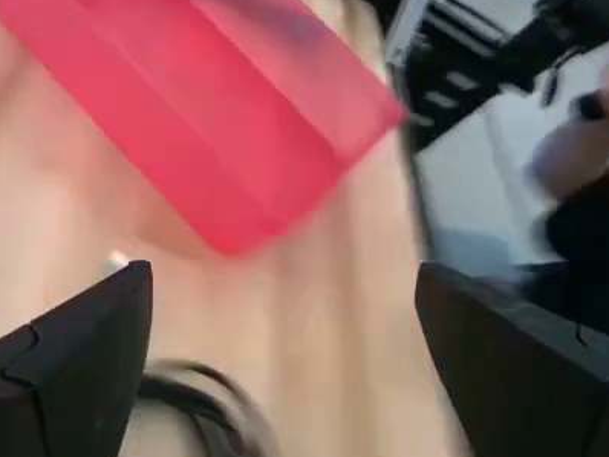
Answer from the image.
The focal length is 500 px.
the pink translucent plastic bin @ (230, 93) from gripper fingertips (millimeters): 298
